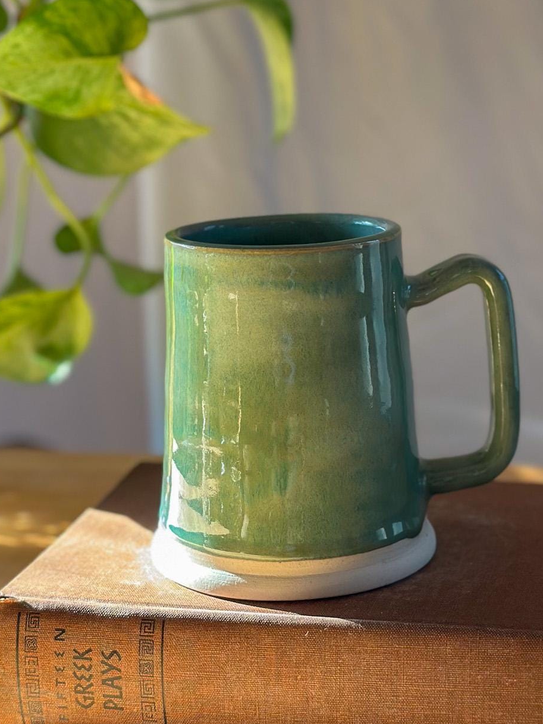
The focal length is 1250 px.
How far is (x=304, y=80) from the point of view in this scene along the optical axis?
1.06 m

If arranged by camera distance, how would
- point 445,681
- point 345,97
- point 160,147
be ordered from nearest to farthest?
1. point 445,681
2. point 160,147
3. point 345,97

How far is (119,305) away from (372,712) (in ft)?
2.43

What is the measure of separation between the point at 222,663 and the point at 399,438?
0.11 meters

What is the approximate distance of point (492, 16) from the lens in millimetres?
1017

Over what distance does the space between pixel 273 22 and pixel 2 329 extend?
0.24m

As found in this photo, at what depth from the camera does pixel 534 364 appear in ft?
3.59

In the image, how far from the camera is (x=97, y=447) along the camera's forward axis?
1.20 metres

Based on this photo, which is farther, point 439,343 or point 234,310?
point 439,343

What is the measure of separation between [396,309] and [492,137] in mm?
588

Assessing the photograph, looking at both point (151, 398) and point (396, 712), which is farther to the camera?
point (151, 398)

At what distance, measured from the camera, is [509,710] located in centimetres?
45

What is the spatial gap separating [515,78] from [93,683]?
0.70 m

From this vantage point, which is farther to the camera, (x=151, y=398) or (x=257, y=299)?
(x=151, y=398)

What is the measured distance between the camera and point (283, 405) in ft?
1.53

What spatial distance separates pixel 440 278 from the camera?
0.50 m

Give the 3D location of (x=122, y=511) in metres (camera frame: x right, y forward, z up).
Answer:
(-0.07, 0.59, -0.07)

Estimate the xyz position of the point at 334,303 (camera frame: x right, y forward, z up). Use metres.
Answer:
(0.02, 0.47, 0.02)

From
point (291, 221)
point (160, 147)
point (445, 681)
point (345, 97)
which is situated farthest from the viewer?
point (345, 97)

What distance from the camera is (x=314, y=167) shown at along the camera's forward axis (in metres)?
1.07

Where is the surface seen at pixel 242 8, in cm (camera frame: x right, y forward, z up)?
(-2, 105, 30)

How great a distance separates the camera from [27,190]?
1016mm

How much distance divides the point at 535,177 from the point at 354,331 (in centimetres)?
62
